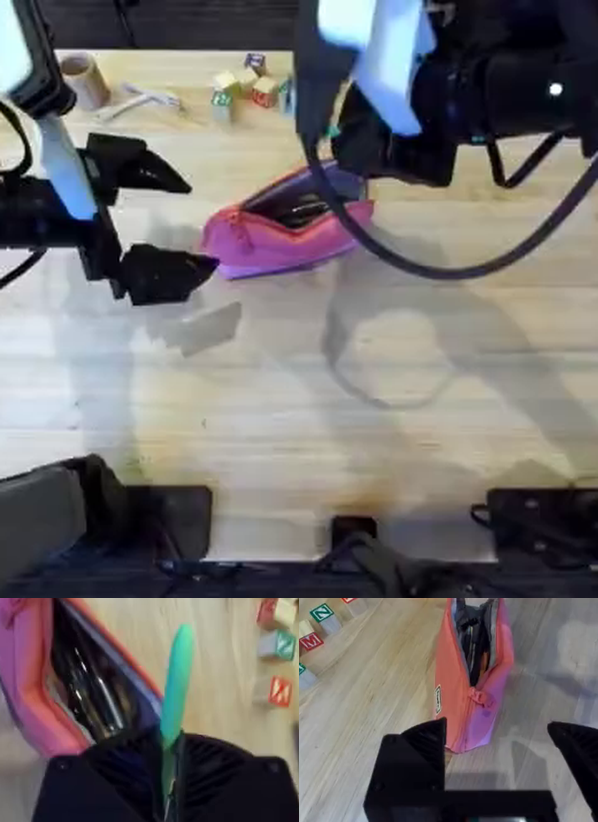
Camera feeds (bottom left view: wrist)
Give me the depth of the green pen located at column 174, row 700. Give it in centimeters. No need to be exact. 18 centimeters
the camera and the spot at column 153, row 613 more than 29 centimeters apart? yes
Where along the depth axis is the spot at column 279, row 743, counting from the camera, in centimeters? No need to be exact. 51 centimeters
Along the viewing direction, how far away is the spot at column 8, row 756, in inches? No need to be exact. 14 inches
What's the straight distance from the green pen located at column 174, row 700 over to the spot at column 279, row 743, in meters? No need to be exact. 0.36 meters
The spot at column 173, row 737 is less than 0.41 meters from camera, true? yes
